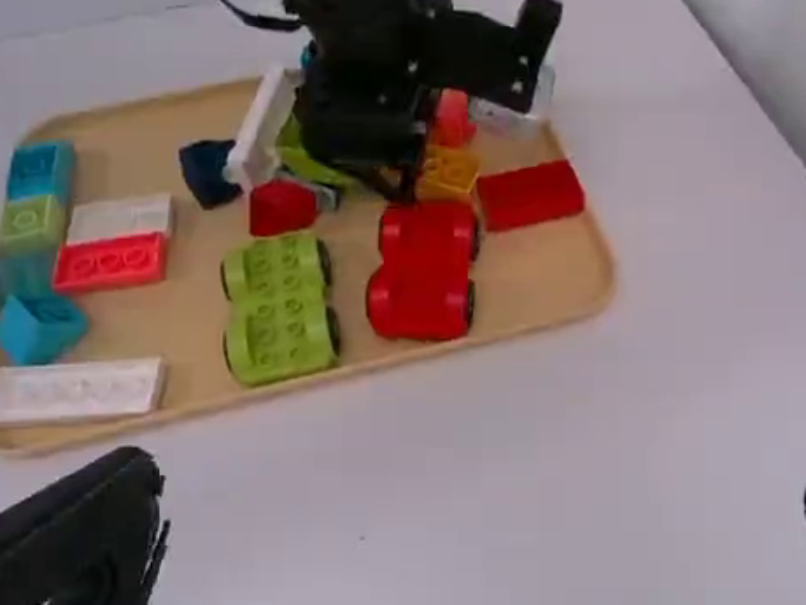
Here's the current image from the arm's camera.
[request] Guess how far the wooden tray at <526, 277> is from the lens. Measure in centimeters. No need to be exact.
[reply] 43
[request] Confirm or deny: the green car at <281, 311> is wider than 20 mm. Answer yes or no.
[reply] yes
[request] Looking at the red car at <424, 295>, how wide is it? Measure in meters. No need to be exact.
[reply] 0.05
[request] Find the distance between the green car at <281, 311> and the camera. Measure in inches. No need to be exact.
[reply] 16
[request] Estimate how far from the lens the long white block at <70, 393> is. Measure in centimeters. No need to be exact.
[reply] 38
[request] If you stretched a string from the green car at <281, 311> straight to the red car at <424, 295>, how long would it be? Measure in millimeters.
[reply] 84
